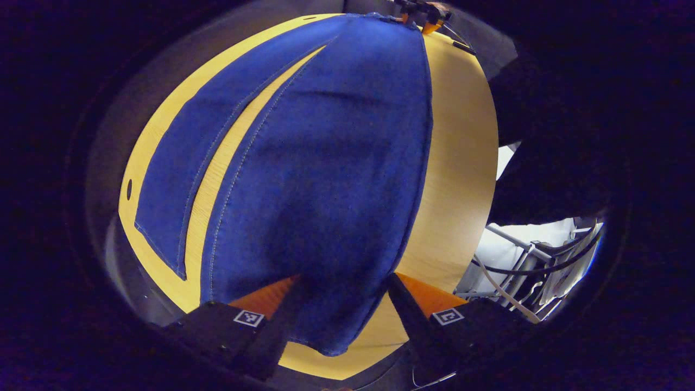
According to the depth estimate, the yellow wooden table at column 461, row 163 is 145 mm from the camera.
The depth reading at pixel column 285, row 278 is 134 mm.
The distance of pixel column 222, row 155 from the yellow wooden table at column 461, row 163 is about 267 mm.
